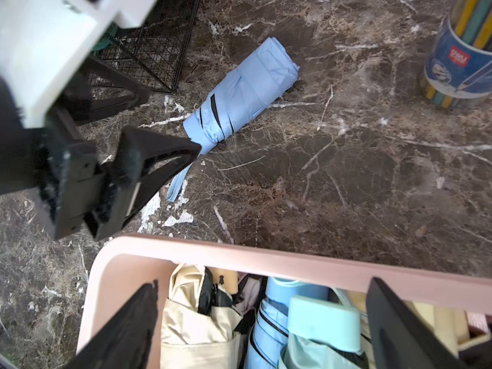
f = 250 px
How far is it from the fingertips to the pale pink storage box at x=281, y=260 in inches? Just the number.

2.1

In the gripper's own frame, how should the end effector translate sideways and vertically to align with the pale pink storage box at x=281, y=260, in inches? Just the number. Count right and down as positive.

[0.5, 1.1]

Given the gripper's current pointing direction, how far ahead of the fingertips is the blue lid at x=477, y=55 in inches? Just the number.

5.1

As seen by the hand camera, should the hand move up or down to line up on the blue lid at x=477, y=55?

up

